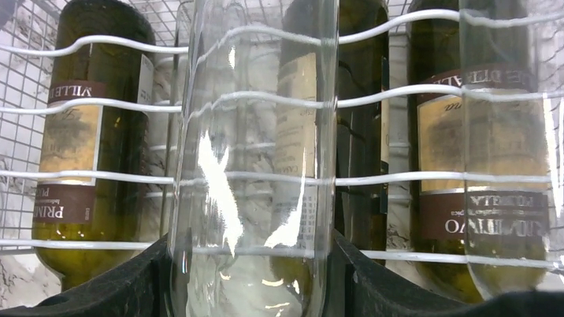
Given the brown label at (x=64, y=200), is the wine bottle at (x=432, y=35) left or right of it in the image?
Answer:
right
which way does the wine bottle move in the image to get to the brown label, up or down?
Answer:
down
